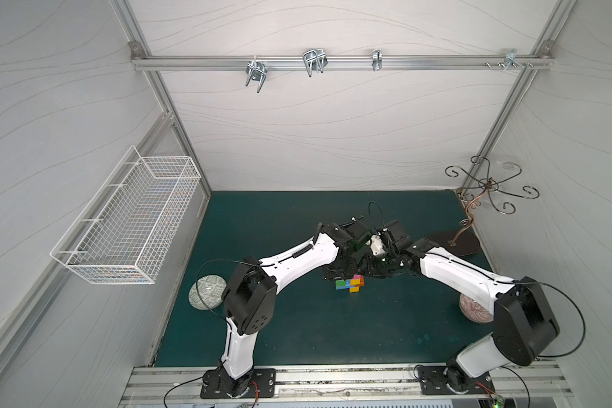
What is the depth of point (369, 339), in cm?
83.3
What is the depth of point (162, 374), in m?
0.778
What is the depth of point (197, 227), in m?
1.152
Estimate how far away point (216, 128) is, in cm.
101.3
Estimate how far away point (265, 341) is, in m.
0.824
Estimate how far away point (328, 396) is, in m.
0.732
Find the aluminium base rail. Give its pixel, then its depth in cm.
(518, 381), 68.9 cm
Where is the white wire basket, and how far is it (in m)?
(126, 234), 0.695 m
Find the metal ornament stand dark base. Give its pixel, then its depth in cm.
(455, 241), 102.9 cm
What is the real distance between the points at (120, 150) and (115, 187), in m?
0.124
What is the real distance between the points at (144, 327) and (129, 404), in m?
0.196
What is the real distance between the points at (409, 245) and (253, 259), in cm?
37.2
